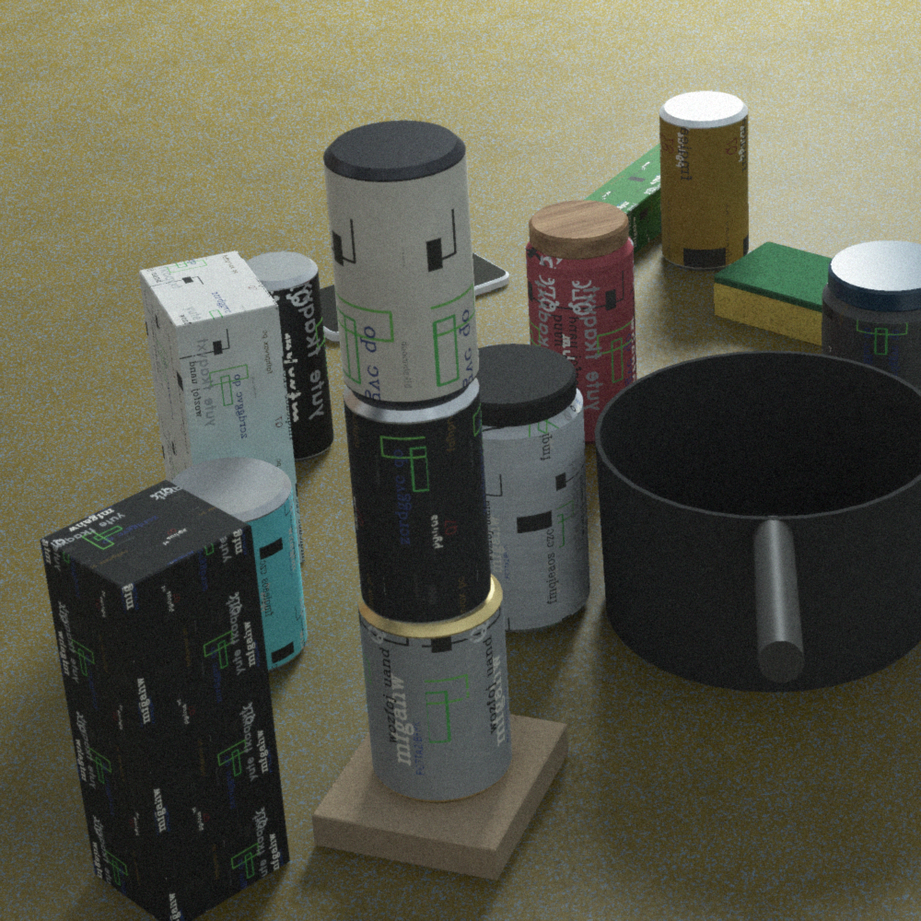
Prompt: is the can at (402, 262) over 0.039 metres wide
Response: yes

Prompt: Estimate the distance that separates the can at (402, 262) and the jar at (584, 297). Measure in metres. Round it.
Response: roughly 0.47 metres

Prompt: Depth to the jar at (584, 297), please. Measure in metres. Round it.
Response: roughly 1.59 metres

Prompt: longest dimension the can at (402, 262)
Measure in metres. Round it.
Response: roughly 0.13 metres

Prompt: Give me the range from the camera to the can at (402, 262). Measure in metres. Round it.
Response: roughly 1.13 metres

